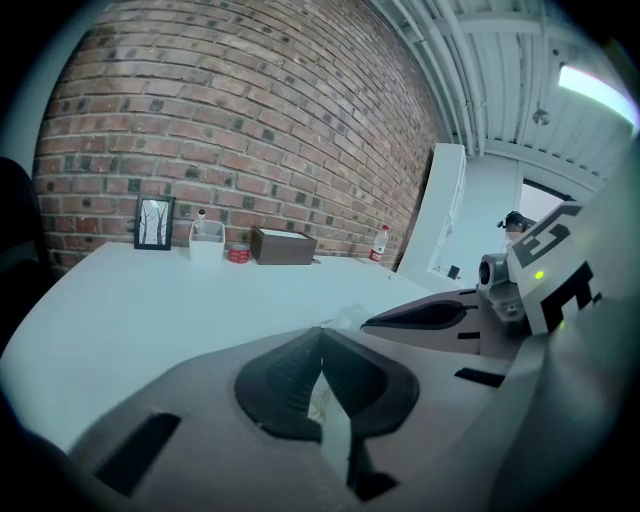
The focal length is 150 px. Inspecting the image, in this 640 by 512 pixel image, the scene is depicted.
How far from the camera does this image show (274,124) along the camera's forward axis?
394 millimetres

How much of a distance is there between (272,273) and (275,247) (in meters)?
0.081

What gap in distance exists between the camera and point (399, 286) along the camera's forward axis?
0.605 meters

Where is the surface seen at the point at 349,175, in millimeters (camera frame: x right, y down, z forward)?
(138, -366, 655)

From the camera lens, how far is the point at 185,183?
32.1 cm

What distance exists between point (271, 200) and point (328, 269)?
0.325 meters

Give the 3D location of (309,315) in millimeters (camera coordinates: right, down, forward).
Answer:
(-21, 126, 294)

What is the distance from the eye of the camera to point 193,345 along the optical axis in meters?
0.150

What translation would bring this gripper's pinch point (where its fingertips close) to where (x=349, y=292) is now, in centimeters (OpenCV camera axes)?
(8.0, 6.3, 32.8)

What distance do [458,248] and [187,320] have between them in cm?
242.5

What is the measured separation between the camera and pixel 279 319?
0.259 m

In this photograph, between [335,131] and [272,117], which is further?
[335,131]

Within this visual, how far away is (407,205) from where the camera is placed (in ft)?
3.606

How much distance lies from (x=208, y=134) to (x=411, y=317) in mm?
596

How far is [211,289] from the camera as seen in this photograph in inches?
10.45

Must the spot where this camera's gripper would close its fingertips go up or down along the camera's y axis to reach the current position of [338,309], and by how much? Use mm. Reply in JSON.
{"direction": "down", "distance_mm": 79}

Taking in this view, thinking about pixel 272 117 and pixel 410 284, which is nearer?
pixel 272 117

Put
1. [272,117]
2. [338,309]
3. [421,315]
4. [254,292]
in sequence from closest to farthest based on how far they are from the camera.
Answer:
[421,315] < [254,292] < [338,309] < [272,117]

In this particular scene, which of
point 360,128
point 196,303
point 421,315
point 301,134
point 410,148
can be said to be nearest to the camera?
point 421,315

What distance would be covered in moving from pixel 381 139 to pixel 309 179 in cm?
52.2

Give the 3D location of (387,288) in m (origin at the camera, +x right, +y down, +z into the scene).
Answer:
(0.259, 0.134, 0.543)

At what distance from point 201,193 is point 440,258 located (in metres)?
2.324

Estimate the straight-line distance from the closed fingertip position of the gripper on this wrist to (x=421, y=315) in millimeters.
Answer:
92

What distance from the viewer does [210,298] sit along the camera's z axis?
0.796 ft

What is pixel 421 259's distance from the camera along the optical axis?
3.653 ft

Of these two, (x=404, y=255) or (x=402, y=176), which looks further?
(x=404, y=255)

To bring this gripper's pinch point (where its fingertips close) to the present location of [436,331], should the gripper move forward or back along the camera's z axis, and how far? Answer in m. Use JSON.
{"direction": "back", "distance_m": 0.028}
